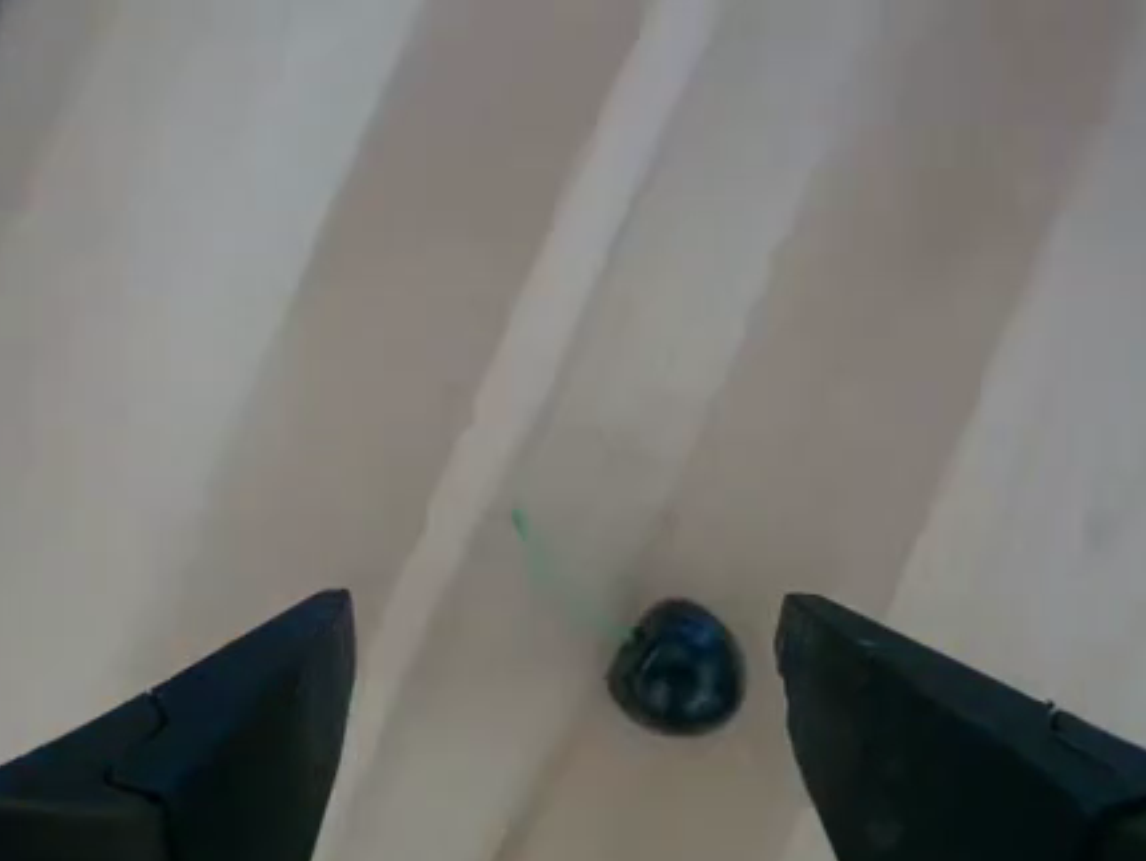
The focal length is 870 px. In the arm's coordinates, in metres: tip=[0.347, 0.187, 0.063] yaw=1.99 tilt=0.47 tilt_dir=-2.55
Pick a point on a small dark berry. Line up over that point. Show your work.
Small dark berry: at (680, 667)
Spot straight below the gripper: (556, 616)
Offset right in the picture ~ 0.023 m
Offset up in the picture ~ -0.009 m
Picture right, in the arm's axes = (cos(yaw), sin(yaw)) = (cos(1.99), sin(1.99)) = (-0.407, 0.913)
Picture up, in the arm's axes = (-sin(yaw), cos(yaw)) = (-0.913, -0.407)
Move = offset right * picture right + offset up * picture up = 0.023 * (-0.407, 0.913) + (-0.009) * (-0.913, -0.407) = (-0.001, 0.025) m
Goal = tip + move = (0.347, 0.187) + (-0.001, 0.025) = (0.346, 0.212) m
Length of the move = sqrt((-0.001)**2 + 0.025**2) = 0.025 m
Lined up before the move (within 0.02 m)? 0.025 >= 0.02, so no
